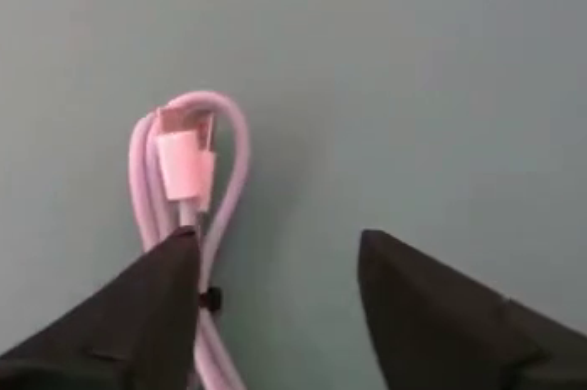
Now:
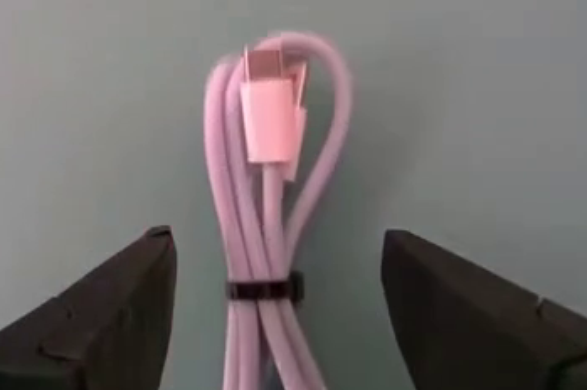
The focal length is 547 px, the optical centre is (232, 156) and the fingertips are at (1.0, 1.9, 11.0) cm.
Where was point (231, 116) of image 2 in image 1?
[150, 162]
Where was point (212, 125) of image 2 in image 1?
[135, 168]
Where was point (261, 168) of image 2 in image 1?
[177, 203]
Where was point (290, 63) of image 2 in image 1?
[198, 116]
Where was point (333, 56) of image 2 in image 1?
[232, 109]
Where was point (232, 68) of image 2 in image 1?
[151, 122]
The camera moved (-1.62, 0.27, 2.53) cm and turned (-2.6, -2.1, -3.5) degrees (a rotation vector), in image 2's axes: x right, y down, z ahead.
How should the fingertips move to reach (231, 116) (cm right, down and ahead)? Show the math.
In image 1: (150, 162)
Lens distortion: small
Corrected for the turn = (150, 162) rotated by (2.6, 2.1, 3.5) degrees = (171, 133)
Disparity in x = 171 - 231 = -60 px
Pixels from centre = 171 - 232 = -61 px
Depth = (focal length * move right - pixels from centre * move ahead) / disparity = (547 * (-1.62) - (-61) * 2.53) / (-60) = (-886.14 - (-154.33)) / (-60) = -731.81 / (-60) = 12.2 cm
Right of the camera = (x - centre x) * depth / focal length = (231 - 232) * 12.2 / 547 = 0.0 cm
Down from the camera = (y - centre y) * depth / focal length = (116 - 156) * 12.2 / 547 = -0.9 cm
Offset = (right, down, depth) - fingertips = (0.0, -0.9, 12.2) - (1.0, 1.9, 11.0) = (-1.0, -2.8, 1.2) cm
Between the fingers? no
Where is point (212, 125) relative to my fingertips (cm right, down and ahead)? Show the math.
In image 1: (135, 168)
Lens distortion: small
Corrected for the turn = (135, 168) rotated by (2.6, 2.1, 3.5) degrees = (156, 138)
Disparity in x = 156 - 212 = -56 px
Pixels from centre = 156 - 232 = -76 px
Depth = (focal length * move right - pixels from centre * move ahead) / disparity = (547 * (-1.62) - (-76) * 2.53) / (-56) = (-886.14 - (-192.28)) / (-56) = -693.86 / (-56) = 12.4 cm
Right of the camera = (x - centre x) * depth / focal length = (212 - 232) * 12.4 / 547 = -0.5 cm
Down from the camera = (y - centre y) * depth / focal length = (125 - 156) * 12.4 / 547 = -0.7 cm
Offset = (right, down, depth) - fingertips = (-0.5, -0.7, 12.4) - (1.0, 1.9, 11.0) = (-1.5, -2.6, 1.4) cm
Between the fingers? no
